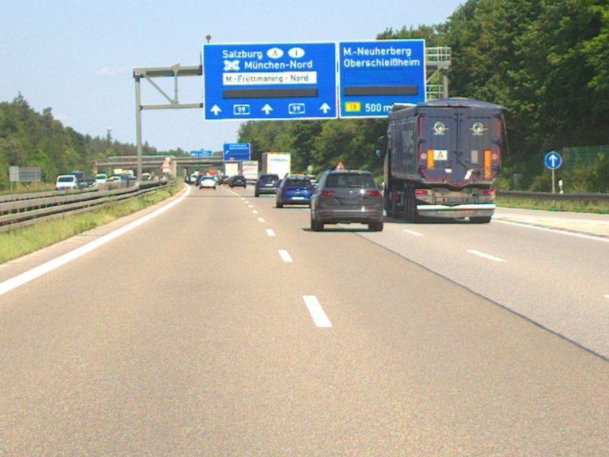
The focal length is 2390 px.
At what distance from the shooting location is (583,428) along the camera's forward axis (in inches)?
557

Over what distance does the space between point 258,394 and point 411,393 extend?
105cm

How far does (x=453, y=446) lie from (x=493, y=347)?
7.26 m

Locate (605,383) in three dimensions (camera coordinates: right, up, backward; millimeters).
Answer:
(2150, -1100, -17115)

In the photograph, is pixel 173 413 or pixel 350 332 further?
pixel 350 332

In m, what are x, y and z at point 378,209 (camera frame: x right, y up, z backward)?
(1.91, 0.48, -61.19)

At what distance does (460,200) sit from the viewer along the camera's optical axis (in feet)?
236

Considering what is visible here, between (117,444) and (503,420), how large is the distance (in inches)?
100

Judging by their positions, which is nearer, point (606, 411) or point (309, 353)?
point (606, 411)

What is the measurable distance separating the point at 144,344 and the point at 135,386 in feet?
13.1

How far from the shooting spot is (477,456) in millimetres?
12699

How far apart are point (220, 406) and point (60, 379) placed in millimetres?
2238

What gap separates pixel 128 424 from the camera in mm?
14292

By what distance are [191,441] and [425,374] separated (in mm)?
4486

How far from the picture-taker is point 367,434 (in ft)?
45.3

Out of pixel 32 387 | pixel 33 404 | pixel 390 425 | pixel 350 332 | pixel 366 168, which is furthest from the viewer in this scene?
pixel 366 168

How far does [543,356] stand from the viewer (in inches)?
768

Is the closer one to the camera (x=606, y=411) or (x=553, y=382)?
(x=606, y=411)

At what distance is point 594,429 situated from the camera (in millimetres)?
14048

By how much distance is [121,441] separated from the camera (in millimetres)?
13334

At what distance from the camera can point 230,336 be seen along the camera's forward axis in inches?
859

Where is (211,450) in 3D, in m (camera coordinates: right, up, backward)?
(-0.50, -1.19, -12.97)

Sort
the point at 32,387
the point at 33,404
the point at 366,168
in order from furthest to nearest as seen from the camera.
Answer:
1. the point at 366,168
2. the point at 32,387
3. the point at 33,404
